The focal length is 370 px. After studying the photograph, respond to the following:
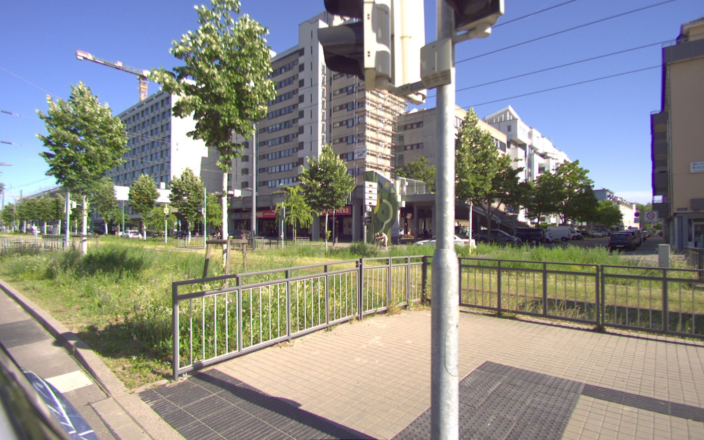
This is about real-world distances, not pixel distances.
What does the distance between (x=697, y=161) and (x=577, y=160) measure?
4243 centimetres

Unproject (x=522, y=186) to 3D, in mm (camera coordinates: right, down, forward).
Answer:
(17820, -3193, 36984)

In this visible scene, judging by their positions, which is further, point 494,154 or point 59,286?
point 494,154

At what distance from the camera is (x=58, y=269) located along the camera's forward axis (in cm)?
956

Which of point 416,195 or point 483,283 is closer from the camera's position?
point 483,283

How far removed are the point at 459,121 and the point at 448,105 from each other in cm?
11

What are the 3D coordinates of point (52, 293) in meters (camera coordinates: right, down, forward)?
(-6.22, 1.54, 7.75)

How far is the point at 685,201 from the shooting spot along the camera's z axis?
88.5ft

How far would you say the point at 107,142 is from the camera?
44.0 ft

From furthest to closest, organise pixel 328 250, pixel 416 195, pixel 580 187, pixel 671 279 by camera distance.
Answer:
pixel 580 187 > pixel 416 195 > pixel 328 250 > pixel 671 279

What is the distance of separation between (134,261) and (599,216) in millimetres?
85616

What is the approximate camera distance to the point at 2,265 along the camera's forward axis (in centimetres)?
1340

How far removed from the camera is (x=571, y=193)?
2474 inches

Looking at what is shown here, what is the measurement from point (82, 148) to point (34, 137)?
1.26 meters

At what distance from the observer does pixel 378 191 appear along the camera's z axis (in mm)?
41389

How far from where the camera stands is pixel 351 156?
2469 inches

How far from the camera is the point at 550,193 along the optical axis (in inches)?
2092

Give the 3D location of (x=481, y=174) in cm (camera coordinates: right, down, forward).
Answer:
(591, -189, 1600)

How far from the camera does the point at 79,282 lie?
8720 mm

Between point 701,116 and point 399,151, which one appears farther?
point 399,151

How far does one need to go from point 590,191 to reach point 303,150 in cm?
5058

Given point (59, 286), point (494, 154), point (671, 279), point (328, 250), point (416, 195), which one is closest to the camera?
point (59, 286)

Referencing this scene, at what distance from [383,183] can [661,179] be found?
26.0 meters
